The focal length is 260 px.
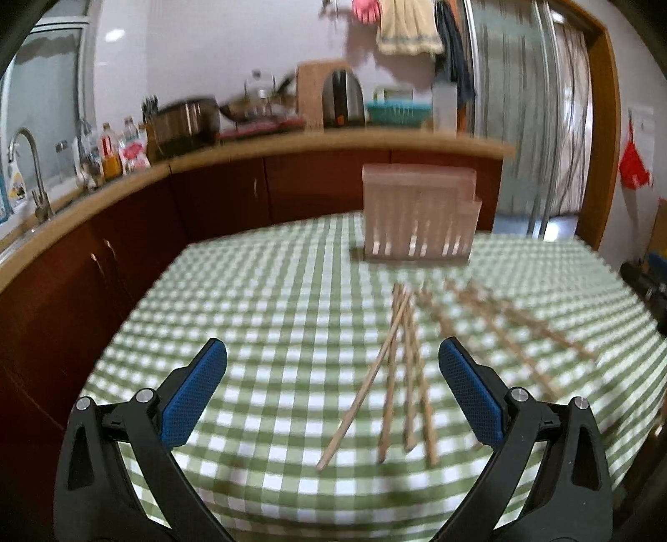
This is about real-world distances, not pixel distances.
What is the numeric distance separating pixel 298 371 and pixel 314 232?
1.129ft

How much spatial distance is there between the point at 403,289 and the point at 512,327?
16.9 centimetres

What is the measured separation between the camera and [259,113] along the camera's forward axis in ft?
2.522

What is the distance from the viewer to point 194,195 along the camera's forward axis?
2.485ft

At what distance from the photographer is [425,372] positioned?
24.3 cm

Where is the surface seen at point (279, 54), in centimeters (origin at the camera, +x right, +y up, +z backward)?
(-26.2, 104.4, -90.3)

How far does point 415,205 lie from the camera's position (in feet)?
1.124

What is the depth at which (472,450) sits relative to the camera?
161 millimetres

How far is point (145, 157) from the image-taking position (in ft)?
2.590

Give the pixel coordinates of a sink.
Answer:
(24, 238)

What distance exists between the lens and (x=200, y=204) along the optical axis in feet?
2.539

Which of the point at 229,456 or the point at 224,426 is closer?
the point at 229,456

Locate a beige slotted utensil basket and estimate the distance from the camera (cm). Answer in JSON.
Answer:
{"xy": [418, 216], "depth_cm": 35.3}

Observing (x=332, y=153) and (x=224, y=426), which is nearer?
(x=224, y=426)

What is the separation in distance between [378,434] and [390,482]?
4.9cm

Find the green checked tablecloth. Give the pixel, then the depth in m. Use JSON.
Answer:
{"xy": [270, 317], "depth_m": 0.330}

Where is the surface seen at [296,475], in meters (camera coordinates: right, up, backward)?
(-0.030, -0.171, -0.161)

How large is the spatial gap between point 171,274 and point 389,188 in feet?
1.402

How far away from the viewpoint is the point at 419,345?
275mm
